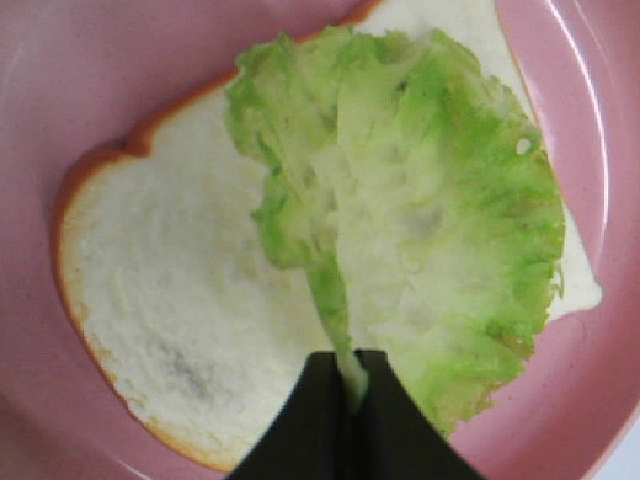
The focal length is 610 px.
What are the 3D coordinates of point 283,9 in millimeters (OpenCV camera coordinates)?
(-9, -60, 157)

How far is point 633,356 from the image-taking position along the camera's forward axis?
0.188 metres

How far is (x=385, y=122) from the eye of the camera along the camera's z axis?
0.466 feet

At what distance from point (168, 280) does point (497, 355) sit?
3.53 inches

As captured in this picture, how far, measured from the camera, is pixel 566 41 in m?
0.176

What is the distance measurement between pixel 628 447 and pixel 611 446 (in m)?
0.055

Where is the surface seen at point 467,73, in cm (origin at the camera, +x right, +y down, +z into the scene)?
(3.6, -4.1, 14.7)

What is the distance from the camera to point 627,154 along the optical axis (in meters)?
0.185

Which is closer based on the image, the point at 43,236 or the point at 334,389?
the point at 334,389

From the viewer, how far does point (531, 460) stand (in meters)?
0.190

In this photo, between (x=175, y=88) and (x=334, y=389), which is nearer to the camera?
(x=334, y=389)

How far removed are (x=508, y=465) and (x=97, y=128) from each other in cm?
15.6

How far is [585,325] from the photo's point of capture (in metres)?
0.195

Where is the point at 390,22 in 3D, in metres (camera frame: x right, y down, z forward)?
(0.017, -0.053, 0.148)

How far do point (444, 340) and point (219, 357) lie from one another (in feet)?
0.190

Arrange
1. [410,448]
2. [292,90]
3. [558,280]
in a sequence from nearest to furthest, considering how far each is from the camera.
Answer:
[410,448] < [292,90] < [558,280]

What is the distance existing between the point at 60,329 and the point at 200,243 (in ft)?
0.143

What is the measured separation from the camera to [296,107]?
0.452ft

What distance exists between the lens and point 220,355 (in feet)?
0.485

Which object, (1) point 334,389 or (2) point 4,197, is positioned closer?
(1) point 334,389

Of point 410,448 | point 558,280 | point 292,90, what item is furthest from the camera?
point 558,280

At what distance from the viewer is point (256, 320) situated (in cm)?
14.7
